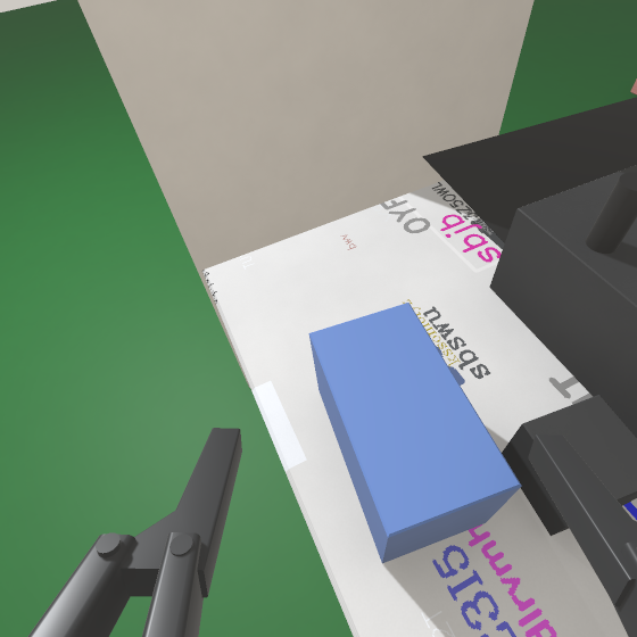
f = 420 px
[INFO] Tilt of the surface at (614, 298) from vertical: 1 degree
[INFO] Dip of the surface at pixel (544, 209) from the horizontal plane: 0 degrees
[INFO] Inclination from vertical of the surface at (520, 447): 0 degrees
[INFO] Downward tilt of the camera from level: 52 degrees
